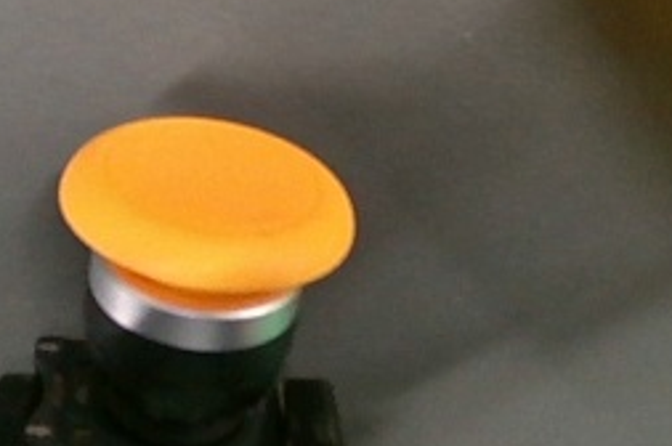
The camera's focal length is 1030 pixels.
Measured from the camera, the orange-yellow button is 13 centimeters away.
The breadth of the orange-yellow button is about 4 centimeters.
